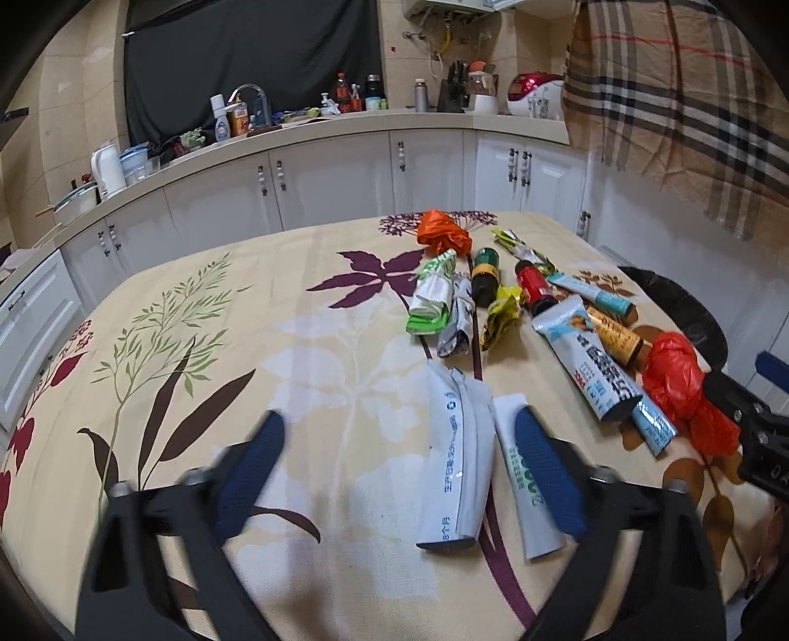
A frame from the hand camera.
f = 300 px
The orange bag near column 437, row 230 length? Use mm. 61 millimeters
